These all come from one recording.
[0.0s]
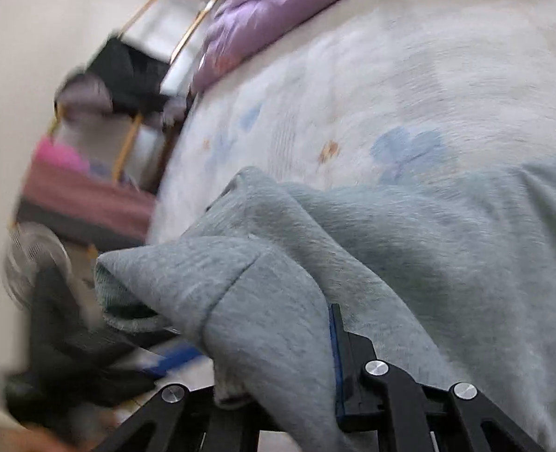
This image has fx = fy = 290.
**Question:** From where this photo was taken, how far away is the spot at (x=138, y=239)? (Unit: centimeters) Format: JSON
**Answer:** {"answer_cm": 115.4}

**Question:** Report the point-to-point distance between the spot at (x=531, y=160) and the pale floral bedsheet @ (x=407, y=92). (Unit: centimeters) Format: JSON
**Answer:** {"answer_cm": 17.2}

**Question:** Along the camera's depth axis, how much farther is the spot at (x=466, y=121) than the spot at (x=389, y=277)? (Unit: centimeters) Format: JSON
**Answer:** {"answer_cm": 6.5}

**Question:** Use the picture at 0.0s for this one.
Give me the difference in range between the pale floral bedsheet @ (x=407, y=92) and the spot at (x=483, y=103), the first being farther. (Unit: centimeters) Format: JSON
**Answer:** {"answer_cm": 7.6}

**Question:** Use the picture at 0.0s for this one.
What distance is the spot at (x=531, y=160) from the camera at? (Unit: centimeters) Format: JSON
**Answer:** {"answer_cm": 16.6}

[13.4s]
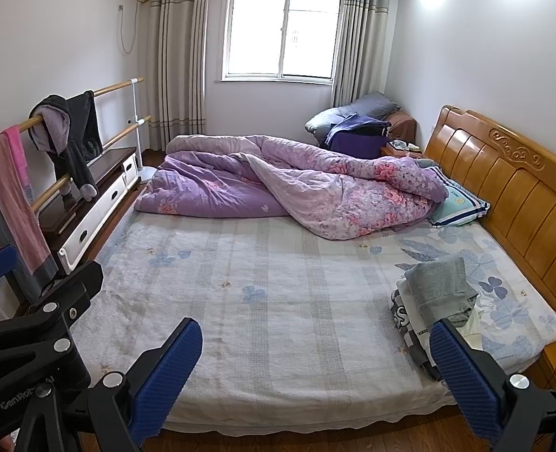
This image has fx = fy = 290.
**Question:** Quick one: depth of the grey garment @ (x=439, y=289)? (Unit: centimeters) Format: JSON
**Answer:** {"answer_cm": 74.0}

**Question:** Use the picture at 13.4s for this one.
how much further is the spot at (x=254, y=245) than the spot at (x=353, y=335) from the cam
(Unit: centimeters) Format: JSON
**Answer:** {"answer_cm": 38.6}

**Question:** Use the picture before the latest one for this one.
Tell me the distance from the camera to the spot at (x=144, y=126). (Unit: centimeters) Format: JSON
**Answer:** {"answer_cm": 155.0}

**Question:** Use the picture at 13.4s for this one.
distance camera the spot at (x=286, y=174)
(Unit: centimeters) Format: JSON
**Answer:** {"answer_cm": 147.9}

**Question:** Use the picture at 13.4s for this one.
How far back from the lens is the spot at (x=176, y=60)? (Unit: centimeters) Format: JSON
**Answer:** {"answer_cm": 288.6}

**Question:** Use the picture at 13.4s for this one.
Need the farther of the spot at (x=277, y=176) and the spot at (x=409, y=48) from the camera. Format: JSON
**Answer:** {"answer": "spot at (x=409, y=48)"}

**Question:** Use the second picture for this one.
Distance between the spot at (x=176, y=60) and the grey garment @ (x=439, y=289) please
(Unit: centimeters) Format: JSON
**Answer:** {"answer_cm": 353.0}

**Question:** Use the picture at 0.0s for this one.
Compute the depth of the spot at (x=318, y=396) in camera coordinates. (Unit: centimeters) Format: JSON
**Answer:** {"answer_cm": 6.4}

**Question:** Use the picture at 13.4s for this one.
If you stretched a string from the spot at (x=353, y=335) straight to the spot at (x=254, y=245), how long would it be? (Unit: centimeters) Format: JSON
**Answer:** {"answer_cm": 58.3}

